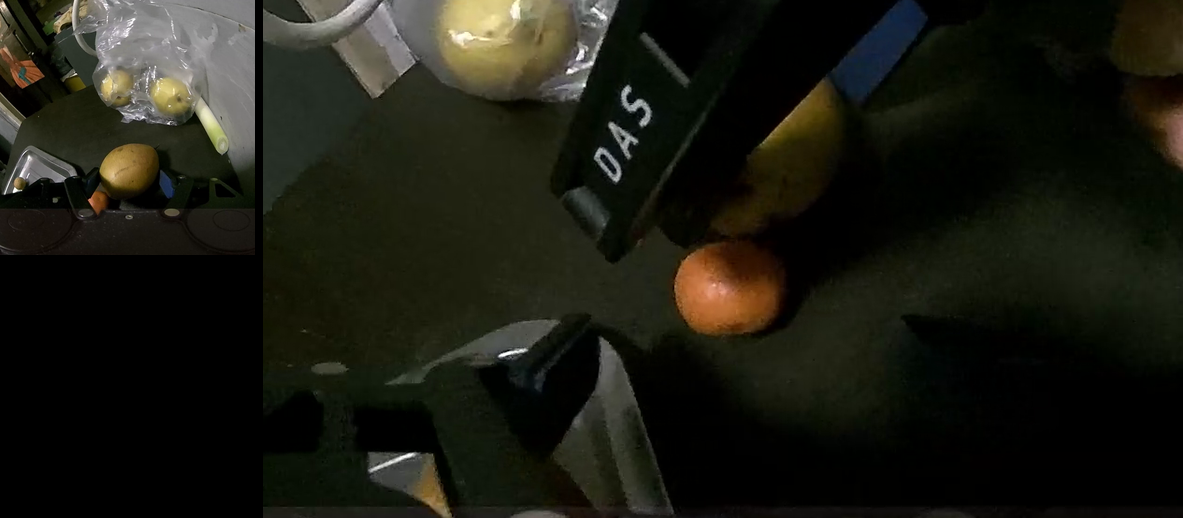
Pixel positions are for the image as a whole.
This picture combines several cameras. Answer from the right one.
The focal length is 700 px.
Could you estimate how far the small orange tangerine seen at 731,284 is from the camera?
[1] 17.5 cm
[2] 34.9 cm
1
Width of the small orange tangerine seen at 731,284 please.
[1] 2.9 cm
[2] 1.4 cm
1
